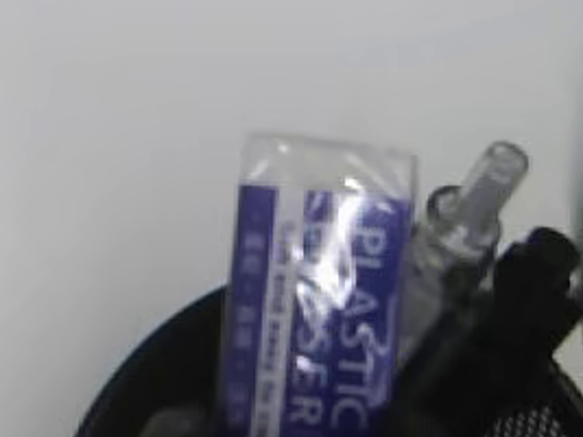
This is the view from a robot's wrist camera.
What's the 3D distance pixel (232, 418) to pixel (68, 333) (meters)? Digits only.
0.136
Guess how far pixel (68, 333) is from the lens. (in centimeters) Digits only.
24.2
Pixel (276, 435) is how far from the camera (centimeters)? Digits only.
11.2
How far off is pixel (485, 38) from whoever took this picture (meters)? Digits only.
0.287
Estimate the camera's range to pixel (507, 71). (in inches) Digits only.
11.3
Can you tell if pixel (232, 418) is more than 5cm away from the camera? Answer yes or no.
yes
